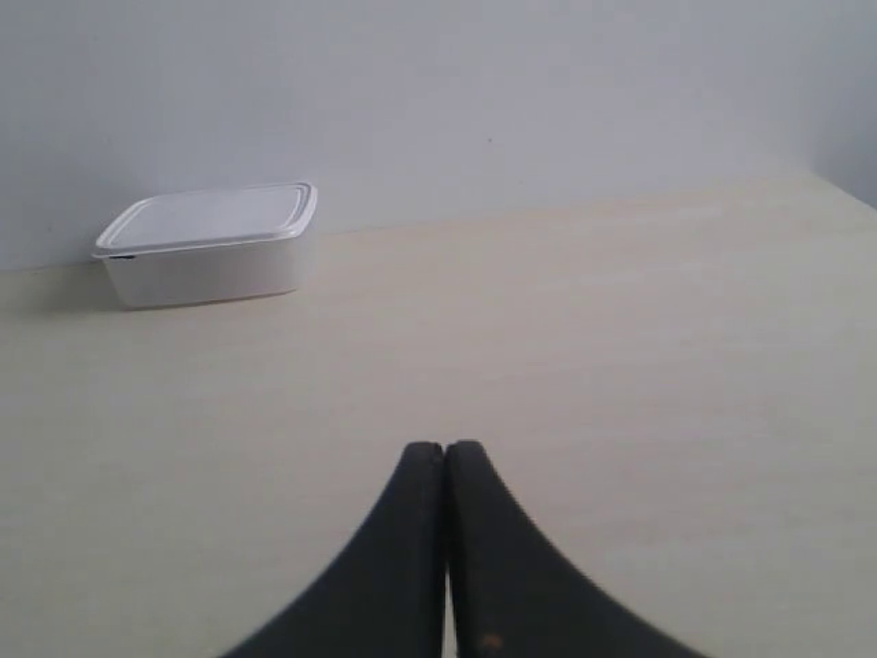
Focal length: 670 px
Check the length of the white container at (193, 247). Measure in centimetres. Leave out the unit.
19.2
